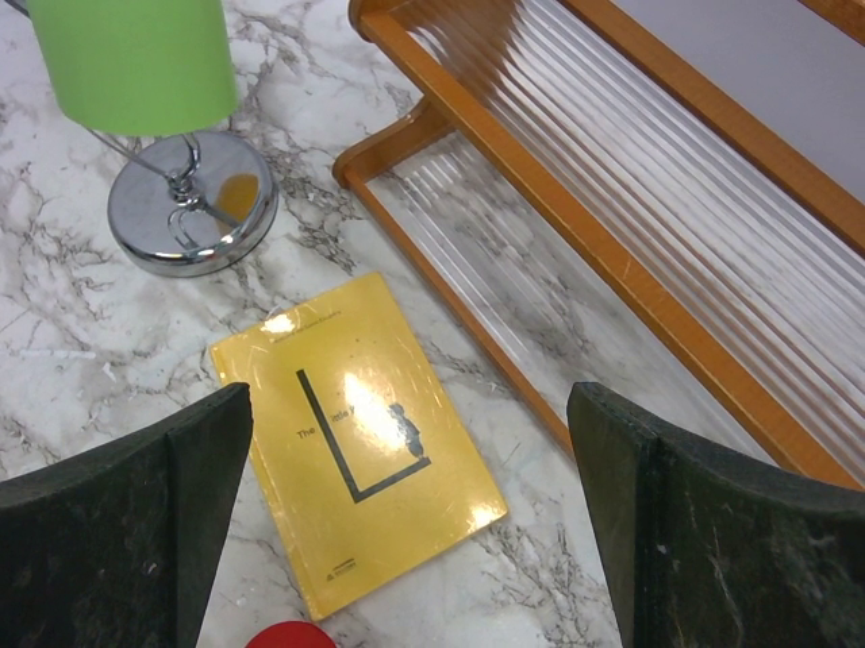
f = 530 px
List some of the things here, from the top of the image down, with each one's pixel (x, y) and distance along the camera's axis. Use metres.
- green lamp: [143, 76]; 0.250 m
- wooden rack: [453, 99]; 0.318 m
- yellow book: [366, 471]; 0.377 m

